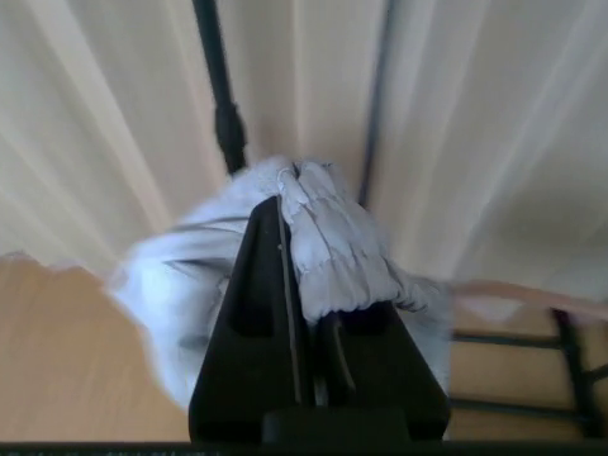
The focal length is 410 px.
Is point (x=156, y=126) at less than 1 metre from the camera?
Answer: Yes
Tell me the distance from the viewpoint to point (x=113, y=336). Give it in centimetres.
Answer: 118
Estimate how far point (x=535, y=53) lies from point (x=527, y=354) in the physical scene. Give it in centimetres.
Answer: 85
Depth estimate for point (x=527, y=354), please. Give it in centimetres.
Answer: 113
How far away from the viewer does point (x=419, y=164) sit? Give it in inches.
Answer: 31
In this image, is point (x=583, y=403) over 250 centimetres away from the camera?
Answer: No
